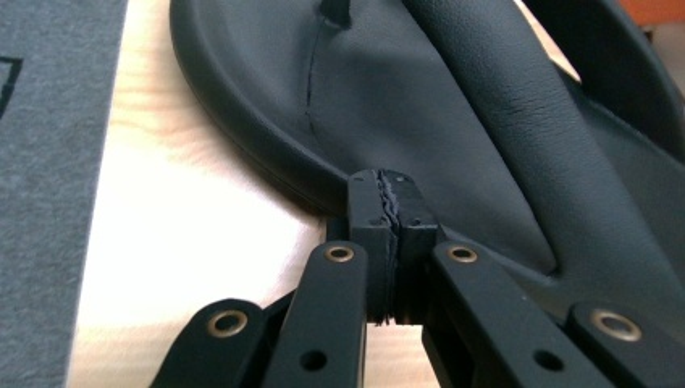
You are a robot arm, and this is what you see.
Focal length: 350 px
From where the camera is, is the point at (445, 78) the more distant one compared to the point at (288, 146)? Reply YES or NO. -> YES
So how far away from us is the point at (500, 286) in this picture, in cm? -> ~6.3 cm
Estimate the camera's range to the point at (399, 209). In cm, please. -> ~8.6 cm
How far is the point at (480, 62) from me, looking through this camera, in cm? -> ~8.7 cm
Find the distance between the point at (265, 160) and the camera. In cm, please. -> ~10.6 cm
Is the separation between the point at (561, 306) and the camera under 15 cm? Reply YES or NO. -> YES
